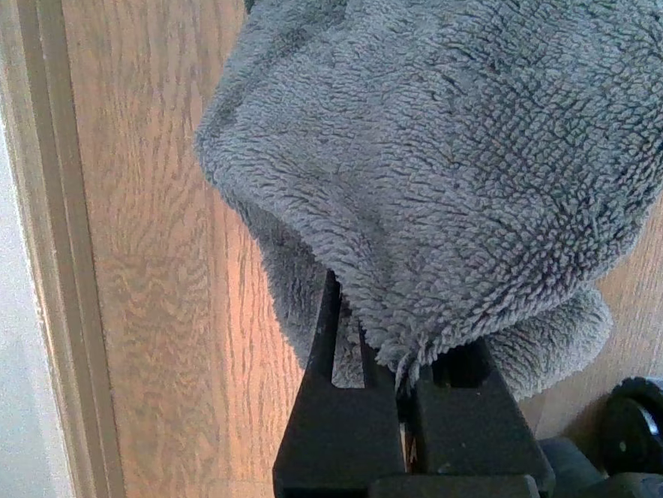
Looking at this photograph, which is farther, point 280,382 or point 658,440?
point 280,382

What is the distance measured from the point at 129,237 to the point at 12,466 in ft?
0.734

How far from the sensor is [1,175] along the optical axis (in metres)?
0.377

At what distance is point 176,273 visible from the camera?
49.9 centimetres

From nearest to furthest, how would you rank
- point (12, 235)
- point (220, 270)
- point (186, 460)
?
point (12, 235)
point (220, 270)
point (186, 460)

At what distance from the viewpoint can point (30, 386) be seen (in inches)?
17.23

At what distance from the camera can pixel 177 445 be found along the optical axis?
579 millimetres

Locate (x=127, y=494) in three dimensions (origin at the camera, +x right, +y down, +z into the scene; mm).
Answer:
(-258, 310, 609)

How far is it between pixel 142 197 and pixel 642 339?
538mm

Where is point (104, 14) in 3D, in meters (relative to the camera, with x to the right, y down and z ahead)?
(-0.188, -0.194, 0.413)

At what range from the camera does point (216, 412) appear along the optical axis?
56.1 cm

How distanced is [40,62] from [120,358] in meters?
0.302

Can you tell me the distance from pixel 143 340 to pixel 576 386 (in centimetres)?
48.1

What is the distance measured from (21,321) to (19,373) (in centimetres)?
4.6

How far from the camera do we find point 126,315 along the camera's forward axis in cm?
51.7

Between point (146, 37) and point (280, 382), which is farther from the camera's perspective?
point (280, 382)

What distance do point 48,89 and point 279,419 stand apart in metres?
0.400

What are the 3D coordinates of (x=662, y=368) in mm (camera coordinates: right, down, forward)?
(367, 132, 525)

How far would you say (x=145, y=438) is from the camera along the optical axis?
0.576 meters

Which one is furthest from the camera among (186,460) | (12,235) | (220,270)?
(186,460)

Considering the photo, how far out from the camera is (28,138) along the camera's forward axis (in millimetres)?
392

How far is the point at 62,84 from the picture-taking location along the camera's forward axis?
1.386 ft

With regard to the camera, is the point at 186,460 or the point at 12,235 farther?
the point at 186,460
